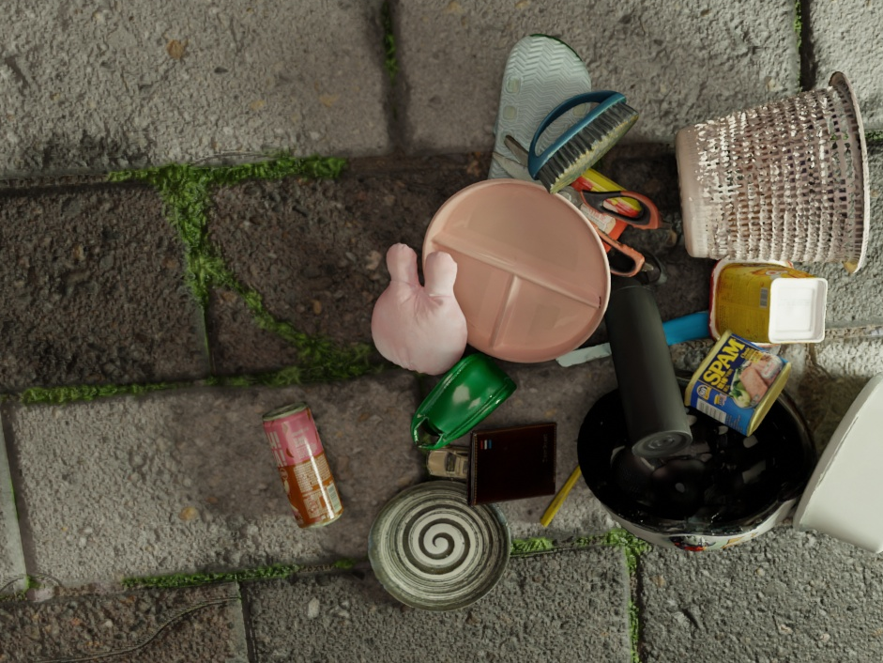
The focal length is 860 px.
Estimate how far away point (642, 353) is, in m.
0.95
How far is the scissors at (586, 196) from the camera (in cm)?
98.1
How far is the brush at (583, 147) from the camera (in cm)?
94.4
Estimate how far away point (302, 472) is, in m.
1.02
